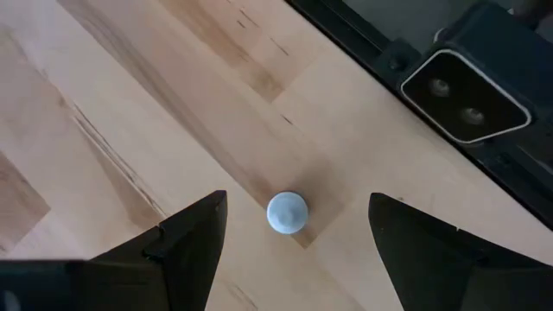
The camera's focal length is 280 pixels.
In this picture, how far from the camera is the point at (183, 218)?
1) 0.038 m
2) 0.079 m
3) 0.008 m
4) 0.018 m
2
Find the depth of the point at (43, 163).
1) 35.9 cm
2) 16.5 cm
2
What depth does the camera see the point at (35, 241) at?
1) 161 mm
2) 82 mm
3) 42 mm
1
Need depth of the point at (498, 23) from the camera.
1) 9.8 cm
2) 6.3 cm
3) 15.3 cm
1
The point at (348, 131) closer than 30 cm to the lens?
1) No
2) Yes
2
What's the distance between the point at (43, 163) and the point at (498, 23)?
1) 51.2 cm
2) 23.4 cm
2
